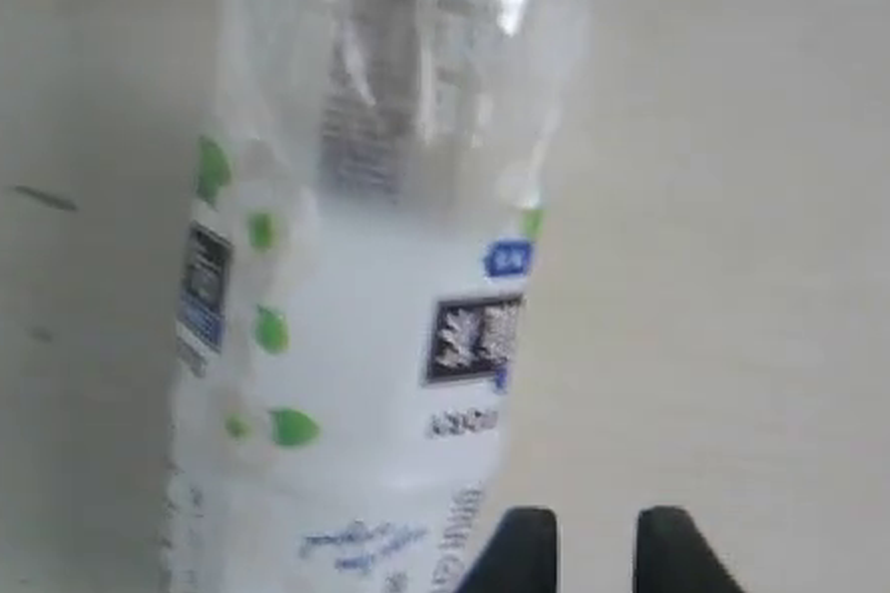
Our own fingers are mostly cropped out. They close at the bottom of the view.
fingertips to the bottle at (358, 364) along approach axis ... 0.051 metres.
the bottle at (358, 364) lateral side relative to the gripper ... Left.
